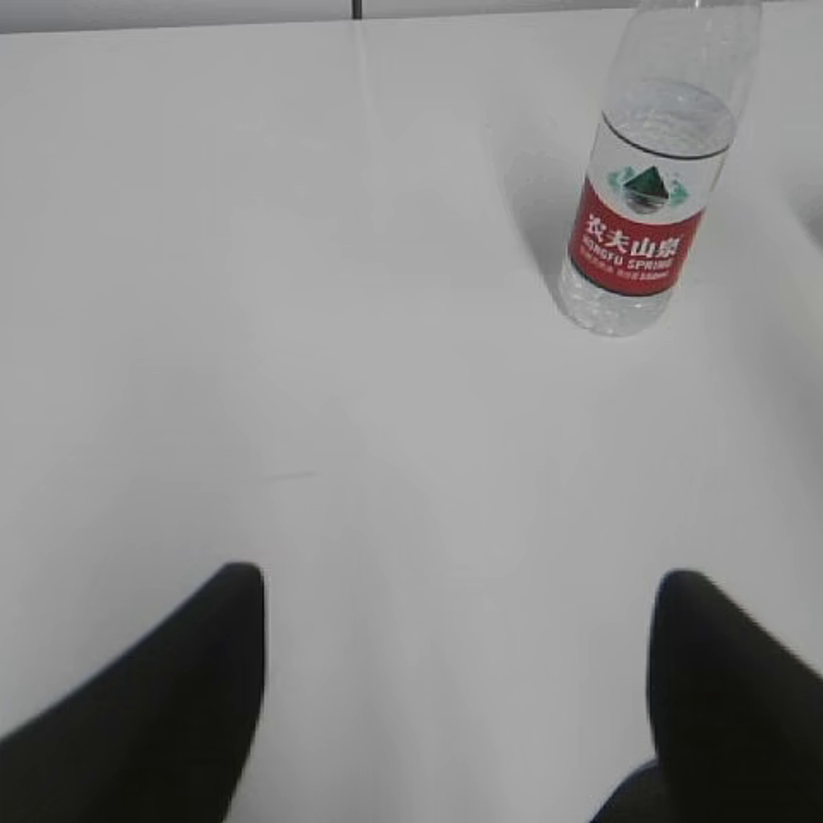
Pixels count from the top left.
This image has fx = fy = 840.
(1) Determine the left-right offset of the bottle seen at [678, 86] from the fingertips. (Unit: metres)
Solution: 0.091 metres to the right.
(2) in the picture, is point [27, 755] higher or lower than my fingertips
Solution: Lower.
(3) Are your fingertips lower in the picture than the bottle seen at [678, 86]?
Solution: Yes.
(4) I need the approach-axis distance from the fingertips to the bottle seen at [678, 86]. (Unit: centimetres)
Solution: 27.6 centimetres.
